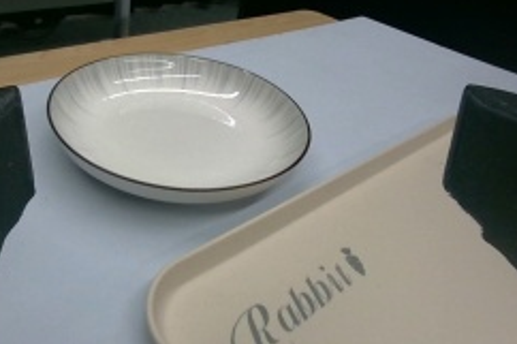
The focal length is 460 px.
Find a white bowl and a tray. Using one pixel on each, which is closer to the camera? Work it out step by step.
White bowl: at (178, 127), depth ≈ 36.2 cm
Tray: at (355, 287), depth ≈ 24.3 cm
Compare the depths: 24.3 < 36.2
Closer: tray
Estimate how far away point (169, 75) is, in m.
0.393
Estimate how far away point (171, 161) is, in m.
0.321
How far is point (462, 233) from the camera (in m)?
0.295
